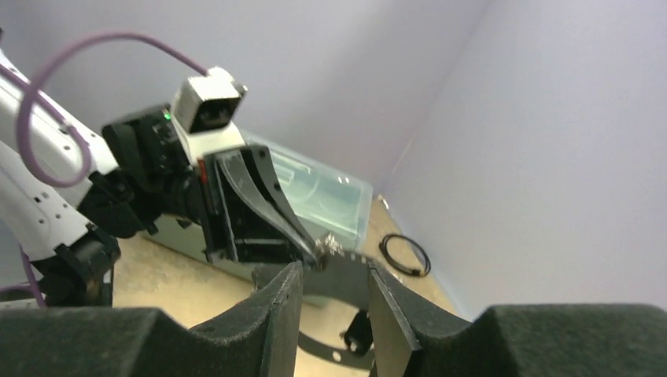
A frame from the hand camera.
What's the depth of the spot at pixel [488, 71] in this frame?
81.3 centimeters
What depth would a depth sensor at the camera report for the spot at pixel [288, 46]?
69.7 centimeters
What's the range from the camera to the spot at pixel [92, 79]?
60.1 centimeters
Distance of the spot at pixel [124, 250] relative to the spot at pixel [92, 79]?
31.3 centimeters
Kindly provide the distance between the spot at pixel [488, 71] and the spot at pixel [324, 64].
39.5 centimeters
How far off is the spot at pixel [561, 57] from whoever took this picture?
67.5 centimeters
